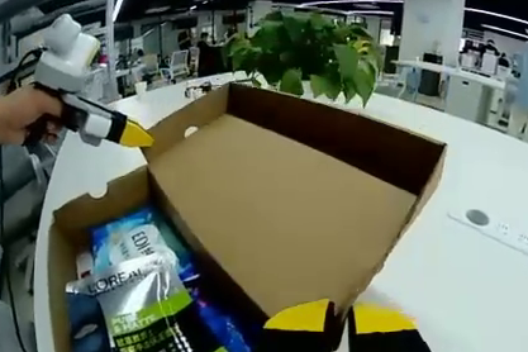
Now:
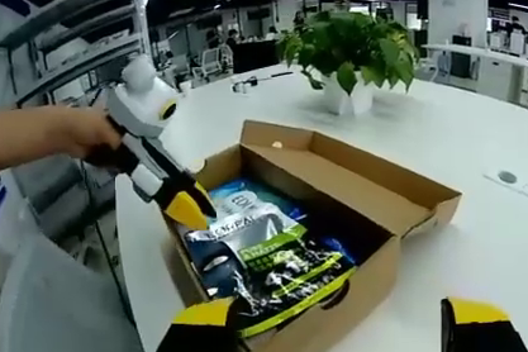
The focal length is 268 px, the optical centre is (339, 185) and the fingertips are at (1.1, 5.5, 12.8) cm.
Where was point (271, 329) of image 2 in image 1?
out of view
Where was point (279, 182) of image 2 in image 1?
[177, 222]
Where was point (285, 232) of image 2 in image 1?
[166, 299]
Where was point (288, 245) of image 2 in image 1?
[165, 320]
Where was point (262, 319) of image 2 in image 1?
out of view
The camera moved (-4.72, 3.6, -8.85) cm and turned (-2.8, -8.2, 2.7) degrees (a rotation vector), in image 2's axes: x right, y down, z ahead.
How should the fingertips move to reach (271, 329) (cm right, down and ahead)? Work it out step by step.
Same point in image 1: out of view, so can't triangulate
Depth by eye ≈ 16.9 cm
Right of the camera ≈ -4.9 cm
Down from the camera ≈ 10.4 cm
Offset = (right, down, depth) - fingertips = (-4.9, 10.4, 16.9) - (1.1, 5.5, 12.8) = (-6.0, 4.9, 4.1) cm
Between the fingers? no
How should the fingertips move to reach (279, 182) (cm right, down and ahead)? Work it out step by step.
Same point in image 1: (177, 222)
Lens distortion: too large to triangulate
Depth by eye ≈ 33.9 cm
Right of the camera = (x - centre x) · depth / focal length = (279 - 339) · 33.9 / 268 = -7.6 cm
Down from the camera = (y - centre y) · depth / focal length = (182 - 185) · 33.9 / 268 = -0.4 cm
Offset = (right, down, depth) - fingertips = (-7.6, -0.4, 33.9) - (1.1, 5.5, 12.8) = (-8.7, -5.9, 21.1) cm
Between the fingers? no
